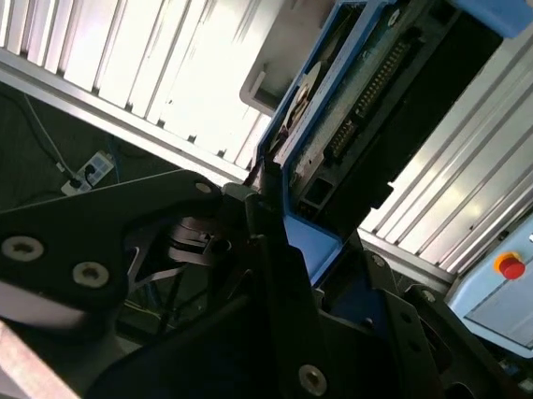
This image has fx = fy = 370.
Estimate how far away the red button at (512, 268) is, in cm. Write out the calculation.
Actual span ≈ 3.0 cm
Opposite edges: (503, 260), (520, 276)
Span in the image = √((520 - 503)² + (276 - 260)²) = 23 px
Depth = focal length × actual span / span in the image = 370 × 3.0 / 23 = 48.3 cm
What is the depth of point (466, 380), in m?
0.094
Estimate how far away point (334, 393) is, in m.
0.064
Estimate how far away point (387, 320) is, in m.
0.093
